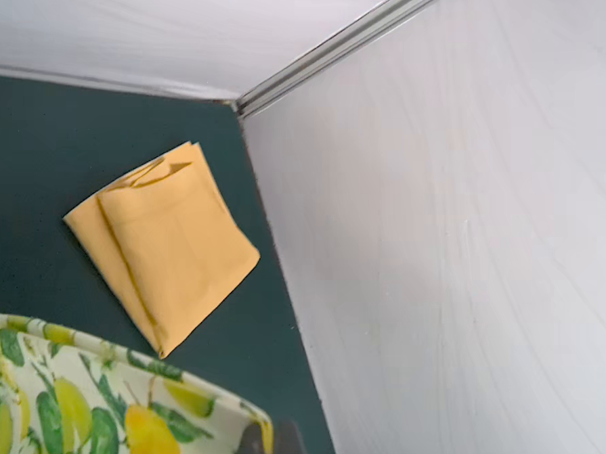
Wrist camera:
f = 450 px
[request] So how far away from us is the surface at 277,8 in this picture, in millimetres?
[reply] It's 583 mm away.
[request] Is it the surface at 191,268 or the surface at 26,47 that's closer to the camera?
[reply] Looks like the surface at 26,47.
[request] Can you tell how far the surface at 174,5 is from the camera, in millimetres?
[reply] It's about 498 mm away.
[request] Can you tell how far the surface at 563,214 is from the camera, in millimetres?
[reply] I'd say 603 mm.
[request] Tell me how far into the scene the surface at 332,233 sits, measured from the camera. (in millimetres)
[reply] Estimated at 769 mm.
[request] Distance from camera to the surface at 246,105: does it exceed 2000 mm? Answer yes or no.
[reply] No
